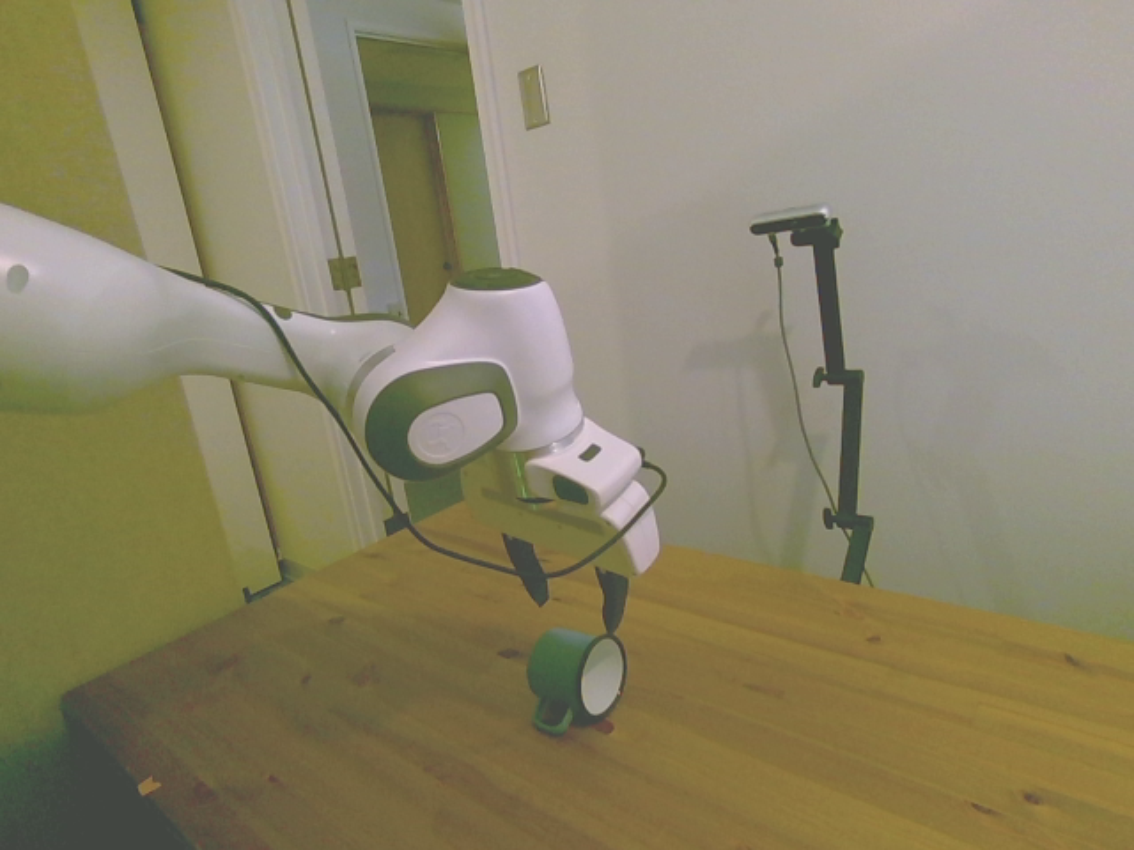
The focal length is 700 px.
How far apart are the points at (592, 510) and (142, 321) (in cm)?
32.9
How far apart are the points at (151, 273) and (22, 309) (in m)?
0.07
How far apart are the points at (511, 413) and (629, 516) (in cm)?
12.8
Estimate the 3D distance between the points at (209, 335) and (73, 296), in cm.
13.1
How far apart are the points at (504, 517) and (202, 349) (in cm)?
29.1
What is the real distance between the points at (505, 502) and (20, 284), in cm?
38.9
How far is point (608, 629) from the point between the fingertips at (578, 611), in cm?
4.6
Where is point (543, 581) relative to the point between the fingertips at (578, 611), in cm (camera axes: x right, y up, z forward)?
-3.5, 2.7, 1.3
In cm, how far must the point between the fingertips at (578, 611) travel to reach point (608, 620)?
5.2
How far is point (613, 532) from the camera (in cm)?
56.1
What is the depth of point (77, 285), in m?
0.36
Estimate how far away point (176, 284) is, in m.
0.44
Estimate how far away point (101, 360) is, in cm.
37.4
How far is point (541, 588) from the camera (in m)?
0.70
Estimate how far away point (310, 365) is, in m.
0.55
